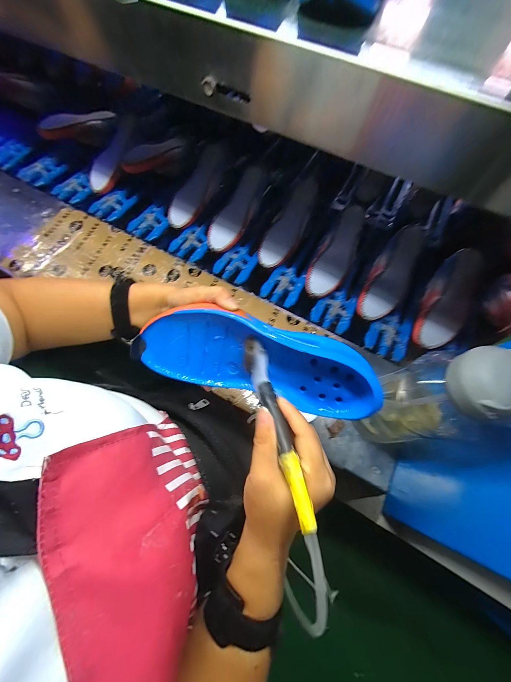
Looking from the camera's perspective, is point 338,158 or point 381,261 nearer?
point 381,261

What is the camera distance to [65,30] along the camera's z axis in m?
0.53

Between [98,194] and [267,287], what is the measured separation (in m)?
0.60

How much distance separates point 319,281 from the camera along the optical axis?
611 mm

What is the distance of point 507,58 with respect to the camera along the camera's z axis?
45.3 cm

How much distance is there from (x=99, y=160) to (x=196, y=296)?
77.0cm

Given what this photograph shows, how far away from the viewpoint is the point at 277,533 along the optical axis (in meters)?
0.18

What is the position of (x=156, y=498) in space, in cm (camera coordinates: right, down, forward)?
(-7.9, 12.6, 19.6)

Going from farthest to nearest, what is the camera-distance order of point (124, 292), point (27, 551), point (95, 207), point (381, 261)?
point (95, 207), point (381, 261), point (124, 292), point (27, 551)

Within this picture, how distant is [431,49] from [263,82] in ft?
1.06

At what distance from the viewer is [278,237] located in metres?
0.65

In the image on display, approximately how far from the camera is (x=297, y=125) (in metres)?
0.59

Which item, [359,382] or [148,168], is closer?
[359,382]

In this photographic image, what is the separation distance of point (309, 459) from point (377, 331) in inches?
19.43

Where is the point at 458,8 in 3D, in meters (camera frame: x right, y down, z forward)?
(0.347, -0.567, 0.417)

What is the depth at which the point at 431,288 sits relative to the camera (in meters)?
0.62

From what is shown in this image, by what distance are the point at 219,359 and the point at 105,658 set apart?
22.3cm

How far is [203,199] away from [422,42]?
21.10 inches

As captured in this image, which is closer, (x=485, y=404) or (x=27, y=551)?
(x=27, y=551)

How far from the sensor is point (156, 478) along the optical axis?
8.21 inches

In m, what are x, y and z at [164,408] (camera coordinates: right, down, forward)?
(-0.125, 0.093, 0.336)

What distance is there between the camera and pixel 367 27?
279 millimetres

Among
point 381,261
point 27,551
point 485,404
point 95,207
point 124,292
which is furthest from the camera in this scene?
point 95,207
